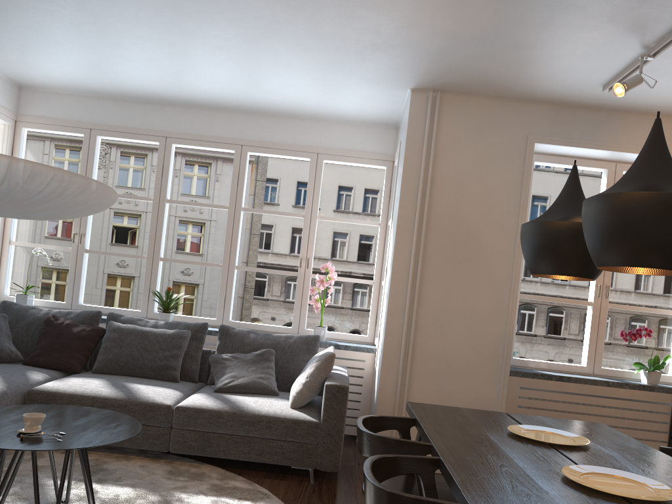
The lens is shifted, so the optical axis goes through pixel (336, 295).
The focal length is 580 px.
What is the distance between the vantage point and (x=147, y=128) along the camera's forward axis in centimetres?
526

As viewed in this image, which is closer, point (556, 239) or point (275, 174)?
point (556, 239)

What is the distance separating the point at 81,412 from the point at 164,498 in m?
0.66

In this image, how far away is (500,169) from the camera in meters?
4.27

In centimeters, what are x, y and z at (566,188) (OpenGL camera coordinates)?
(104, 48, -263)

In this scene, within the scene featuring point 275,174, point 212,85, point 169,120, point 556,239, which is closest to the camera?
point 556,239

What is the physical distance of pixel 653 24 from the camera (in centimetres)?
300

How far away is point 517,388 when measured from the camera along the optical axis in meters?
4.26

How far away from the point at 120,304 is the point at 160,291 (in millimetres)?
4401

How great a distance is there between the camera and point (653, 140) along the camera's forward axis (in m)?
1.93

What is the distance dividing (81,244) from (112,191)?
255cm

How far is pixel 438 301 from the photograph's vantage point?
4.27 metres

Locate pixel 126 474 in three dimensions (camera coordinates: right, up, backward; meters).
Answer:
(-1.26, -1.07, -3.49)

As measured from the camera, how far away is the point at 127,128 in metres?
5.25

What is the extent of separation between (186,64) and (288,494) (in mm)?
3115

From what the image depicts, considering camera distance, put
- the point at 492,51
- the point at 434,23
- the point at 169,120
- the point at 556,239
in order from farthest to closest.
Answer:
the point at 169,120
the point at 492,51
the point at 434,23
the point at 556,239

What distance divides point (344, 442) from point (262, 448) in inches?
51.2

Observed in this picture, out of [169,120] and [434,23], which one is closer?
[434,23]

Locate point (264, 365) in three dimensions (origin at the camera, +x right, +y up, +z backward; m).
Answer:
(-0.54, -0.53, -4.39)

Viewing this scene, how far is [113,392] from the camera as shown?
12.5 feet

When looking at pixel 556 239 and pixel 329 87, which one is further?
pixel 329 87

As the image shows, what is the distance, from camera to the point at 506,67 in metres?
3.71

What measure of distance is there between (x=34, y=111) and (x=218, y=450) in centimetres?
367
